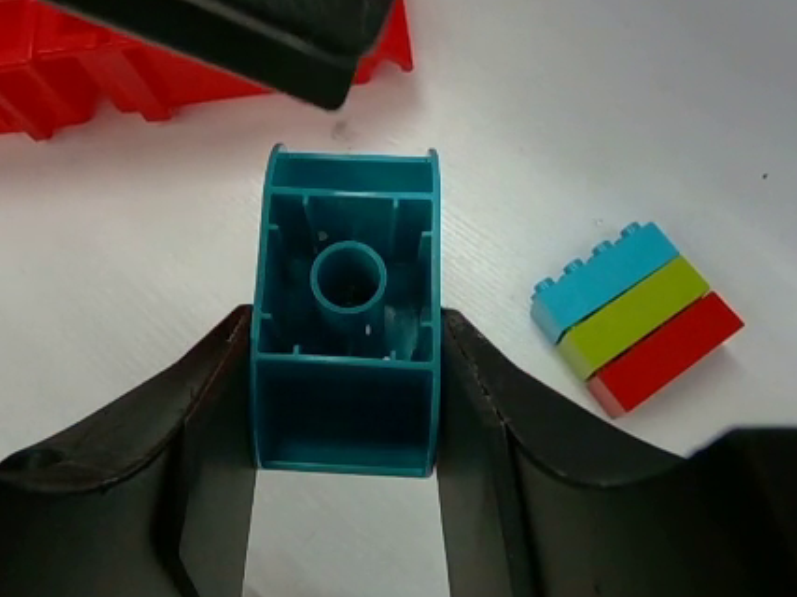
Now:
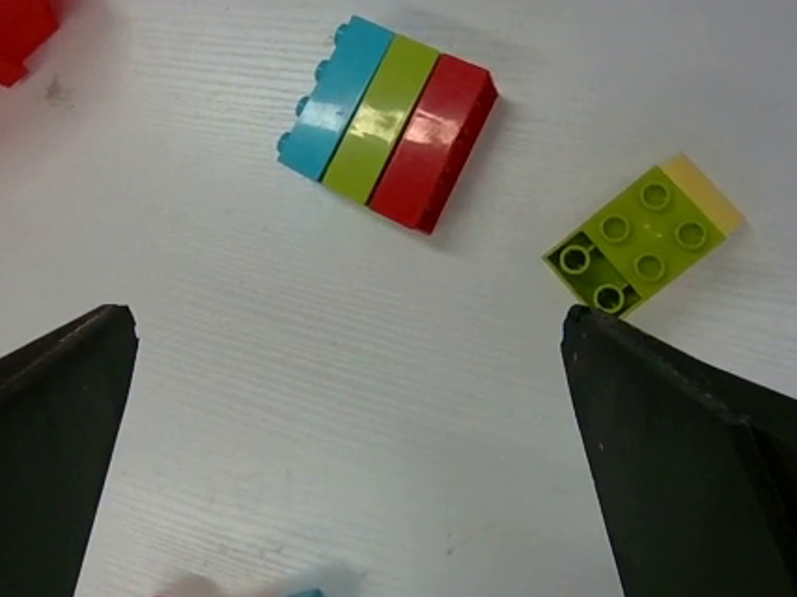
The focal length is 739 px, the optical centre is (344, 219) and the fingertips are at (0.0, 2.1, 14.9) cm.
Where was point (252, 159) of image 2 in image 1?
[489, 277]
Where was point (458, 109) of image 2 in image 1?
[703, 341]
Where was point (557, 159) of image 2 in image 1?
[746, 419]
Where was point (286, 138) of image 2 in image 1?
[546, 284]
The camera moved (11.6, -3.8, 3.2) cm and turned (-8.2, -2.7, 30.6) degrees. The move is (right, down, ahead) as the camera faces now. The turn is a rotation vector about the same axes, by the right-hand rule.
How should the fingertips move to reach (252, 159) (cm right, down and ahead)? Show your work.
Same point in image 1: (489, 277)
Lens distortion: small
With the camera's turn undone = (489, 277) rotated by (8.2, 2.7, -30.6) degrees = (507, 83)
Disparity in x = 507 - 252 = 255 px
Pixels from centre = 507 - 344 = 163 px
Depth = (focal length * move right - pixels from centre * move ahead) / disparity = (739 * 11.6 - 163 * 3.2) / 255 = (8572.4 - 521.6) / 255 = 8050.8 / 255 = 31.6 cm
Right of the camera = (x - centre x) * depth / focal length = (252 - 344) * 31.6 / 739 = -3.9 cm
Down from the camera = (y - centre y) * depth / focal length = (159 - 219) * 31.6 / 739 = -2.6 cm
From the fingertips = (right, down, depth) - fingertips = (-3.9, -2.6, 31.6) - (0.0, 2.1, 14.9) = (-3.9, -4.7, 16.7) cm
If I closed now, would that point be between the fingertips? no
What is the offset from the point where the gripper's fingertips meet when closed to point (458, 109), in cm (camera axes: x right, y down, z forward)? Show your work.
Same point in image 1: (703, 341)
Lens distortion: small
With the camera's turn undone = (703, 341) rotated by (8.2, 2.7, -30.6) degrees = (732, 27)
Disparity in x = 732 - 458 = 274 px
Pixels from centre = 732 - 344 = 388 px
Depth = (focal length * move right - pixels from centre * move ahead) / disparity = (739 * 11.6 - 388 * 3.2) / 274 = (8572.4 - 1241.6) / 274 = 7330.8 / 274 = 26.8 cm
Right of the camera = (x - centre x) * depth / focal length = (458 - 344) * 26.8 / 739 = 4.1 cm
Down from the camera = (y - centre y) * depth / focal length = (109 - 219) * 26.8 / 739 = -4.0 cm
From the fingertips = (right, down, depth) - fingertips = (4.1, -4.0, 26.8) - (0.0, 2.1, 14.9) = (4.1, -6.1, 11.9) cm
If I closed now, would that point be between the fingertips? no
